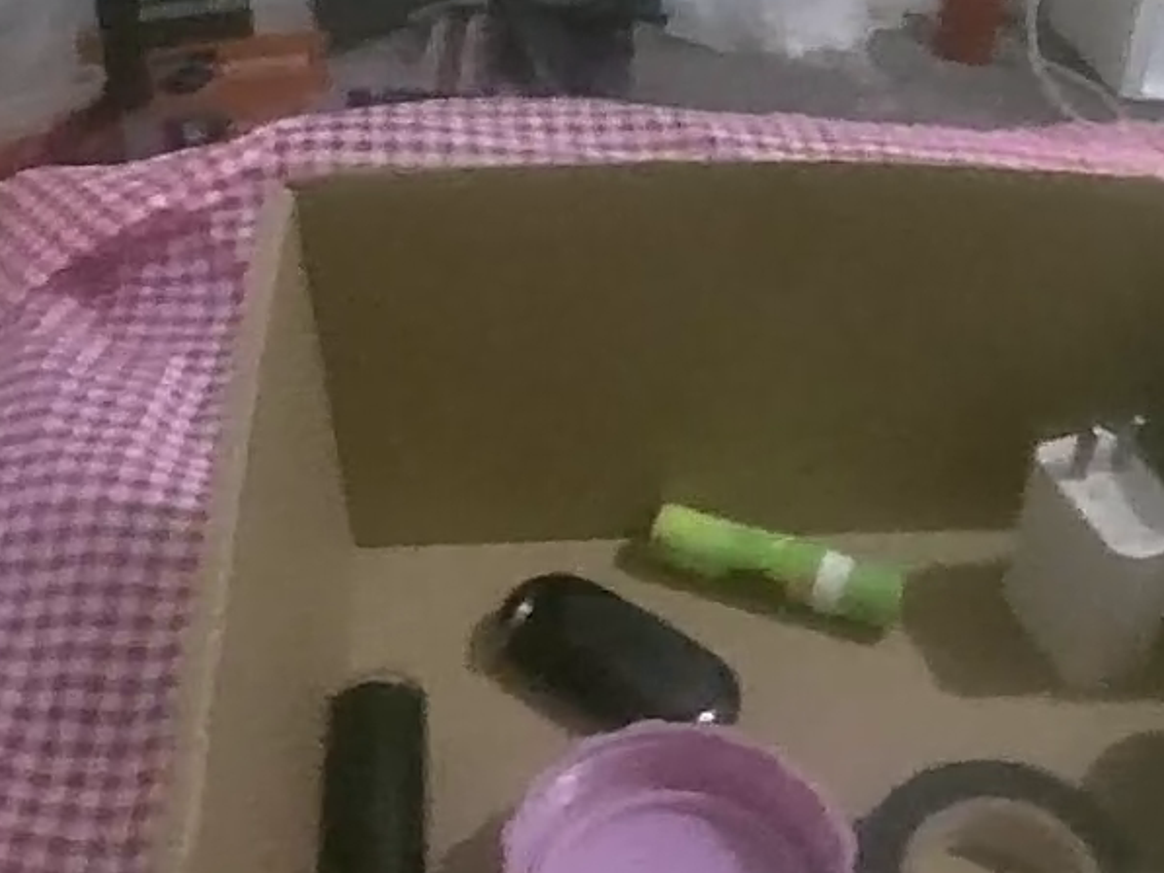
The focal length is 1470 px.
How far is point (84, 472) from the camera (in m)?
0.399
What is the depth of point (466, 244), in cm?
32.2
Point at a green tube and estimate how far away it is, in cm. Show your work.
Pixel: (775, 566)
Edge pixels: (647, 529), (903, 606)
Apparent size = sqrt((903 - 647)**2 + (606 - 529)**2) = 267 px
Real size ~ 6.7 cm
Depth = focal length * real size / apparent size = 1470 * 6.7 / 267 = 36.9 cm
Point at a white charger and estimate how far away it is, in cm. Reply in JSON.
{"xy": [1100, 556], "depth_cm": 31.5}
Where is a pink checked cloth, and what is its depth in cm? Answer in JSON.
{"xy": [24, 605], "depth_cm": 37.0}
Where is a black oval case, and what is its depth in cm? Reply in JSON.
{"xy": [609, 653], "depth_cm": 33.8}
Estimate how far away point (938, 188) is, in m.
0.310
